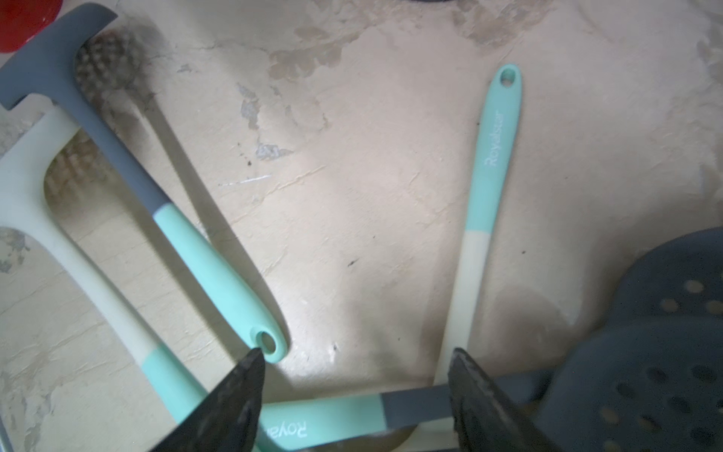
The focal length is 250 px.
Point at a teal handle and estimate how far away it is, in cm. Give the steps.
Position in the image: (239, 305)
Endpoints: (163, 205), (280, 359)
Size in pixels = sqrt((280 - 163)**2 + (359 - 205)**2) = 193 px
Actual size ~ 11.3 cm
Distance from the camera = focal length * actual size / size in pixels = 250 * 11.3 / 193 = 14.6 cm
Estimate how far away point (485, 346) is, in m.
0.15
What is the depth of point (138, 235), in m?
0.18
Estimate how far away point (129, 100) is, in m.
0.21
